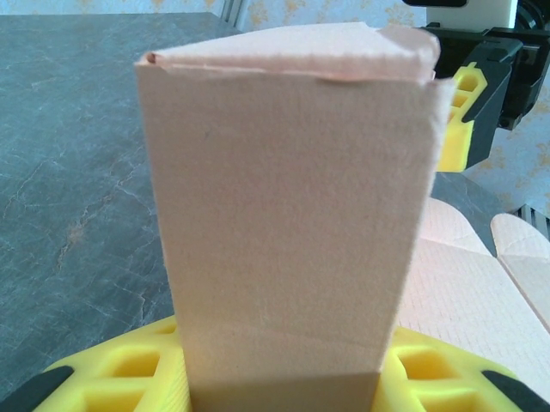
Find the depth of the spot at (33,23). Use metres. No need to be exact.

0.44

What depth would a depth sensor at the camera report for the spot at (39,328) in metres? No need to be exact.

0.21

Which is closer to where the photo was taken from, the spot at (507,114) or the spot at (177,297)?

spot at (177,297)

